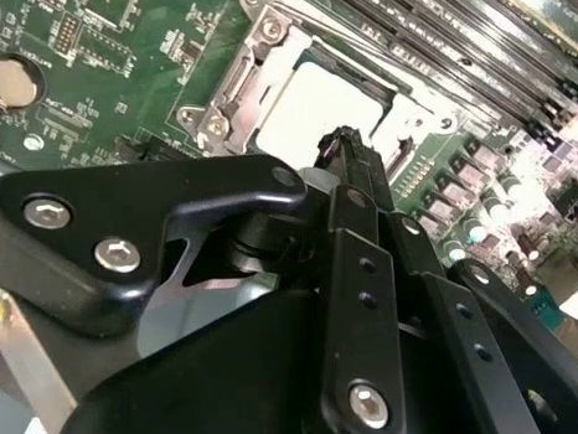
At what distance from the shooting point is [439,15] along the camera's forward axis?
7.14 inches

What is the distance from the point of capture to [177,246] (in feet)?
0.33

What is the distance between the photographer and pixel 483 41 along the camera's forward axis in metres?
0.19

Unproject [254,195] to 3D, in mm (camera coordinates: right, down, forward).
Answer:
(-7, -5, 105)

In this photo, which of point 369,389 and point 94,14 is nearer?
point 369,389

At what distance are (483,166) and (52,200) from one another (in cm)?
18.2

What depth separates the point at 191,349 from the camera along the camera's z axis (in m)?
0.07

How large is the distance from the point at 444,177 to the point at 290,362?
0.17 meters

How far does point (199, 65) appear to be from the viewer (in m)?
0.20

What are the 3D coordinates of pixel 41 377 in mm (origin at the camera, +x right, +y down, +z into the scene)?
(-35, 23, 72)

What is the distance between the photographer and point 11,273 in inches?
2.90

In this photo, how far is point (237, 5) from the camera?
7.31 inches

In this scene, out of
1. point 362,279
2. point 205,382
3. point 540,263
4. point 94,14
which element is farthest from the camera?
point 540,263

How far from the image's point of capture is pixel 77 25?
0.19m

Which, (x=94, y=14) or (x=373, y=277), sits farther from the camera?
(x=94, y=14)

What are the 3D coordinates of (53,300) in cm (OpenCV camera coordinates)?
(-3.4, 1.2, 7.3)

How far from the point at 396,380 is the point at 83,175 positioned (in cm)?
6.2

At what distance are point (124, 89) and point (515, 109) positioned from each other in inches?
6.43

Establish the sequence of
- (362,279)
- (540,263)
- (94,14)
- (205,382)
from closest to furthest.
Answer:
(205,382) < (362,279) < (94,14) < (540,263)

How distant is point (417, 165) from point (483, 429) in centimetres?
16.1

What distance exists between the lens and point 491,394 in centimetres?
7.5

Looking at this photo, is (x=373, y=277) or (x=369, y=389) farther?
(x=373, y=277)
